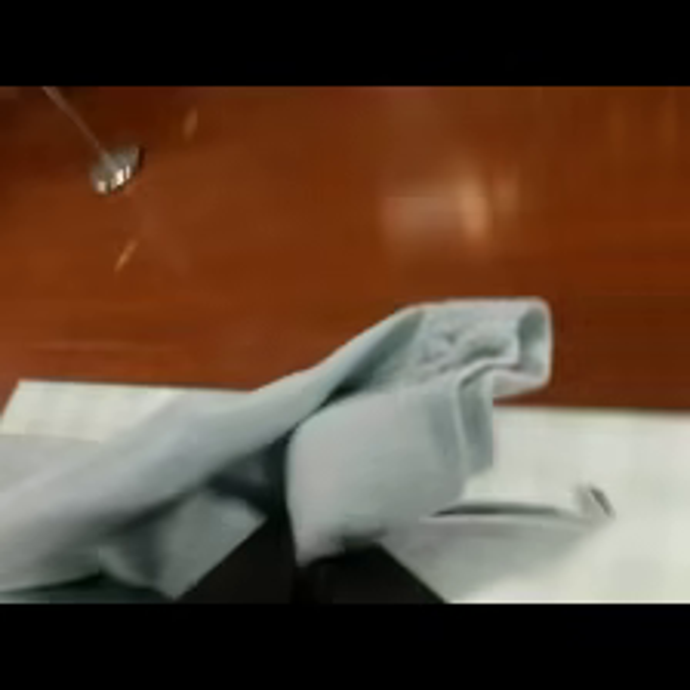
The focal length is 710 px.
The spot at (368,247) appears at a camera distance of 18.4 inches.
The z-distance from the camera to the spot at (321,244) is 19.2 inches.
Judging by eye, the spot at (303,284) is 18.7 inches from the camera.
The camera is separated from the spot at (423,201) by 18.6 inches.
Seen from the camera, of the spot at (343,565) and the spot at (328,291) the further one is the spot at (328,291).
